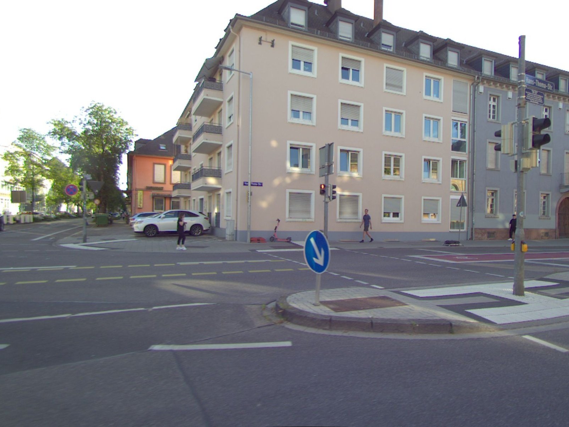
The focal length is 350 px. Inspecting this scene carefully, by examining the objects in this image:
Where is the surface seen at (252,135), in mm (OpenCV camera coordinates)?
(-1684, -4010, 19034)

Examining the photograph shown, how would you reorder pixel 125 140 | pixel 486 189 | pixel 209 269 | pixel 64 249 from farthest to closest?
pixel 125 140 → pixel 486 189 → pixel 64 249 → pixel 209 269

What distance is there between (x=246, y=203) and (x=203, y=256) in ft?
20.2

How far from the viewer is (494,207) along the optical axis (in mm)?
25256

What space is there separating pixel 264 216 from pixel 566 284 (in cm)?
1414

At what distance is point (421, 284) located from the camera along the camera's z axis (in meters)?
7.11

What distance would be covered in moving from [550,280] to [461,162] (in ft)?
62.1

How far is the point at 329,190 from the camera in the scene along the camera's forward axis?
18170 mm

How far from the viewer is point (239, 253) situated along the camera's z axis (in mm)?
13817

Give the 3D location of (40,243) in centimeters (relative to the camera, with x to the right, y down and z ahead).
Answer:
(-1179, 141, 1788)

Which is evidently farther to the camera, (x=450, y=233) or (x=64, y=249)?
(x=450, y=233)

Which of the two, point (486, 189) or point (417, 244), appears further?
point (486, 189)

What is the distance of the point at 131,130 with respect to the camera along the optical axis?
44143 millimetres

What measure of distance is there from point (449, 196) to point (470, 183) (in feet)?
7.15

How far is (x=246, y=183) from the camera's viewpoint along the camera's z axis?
18.4 m

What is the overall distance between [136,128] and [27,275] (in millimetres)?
38427

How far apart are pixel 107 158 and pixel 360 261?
37.8 meters

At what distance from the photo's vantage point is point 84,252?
1393 cm

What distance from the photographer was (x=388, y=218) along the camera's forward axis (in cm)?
2195

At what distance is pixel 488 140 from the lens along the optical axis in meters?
25.1

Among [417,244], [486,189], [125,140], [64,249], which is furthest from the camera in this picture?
[125,140]

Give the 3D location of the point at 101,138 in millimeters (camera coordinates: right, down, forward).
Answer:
(-19395, -7683, 38893)

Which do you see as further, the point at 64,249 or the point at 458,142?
the point at 458,142
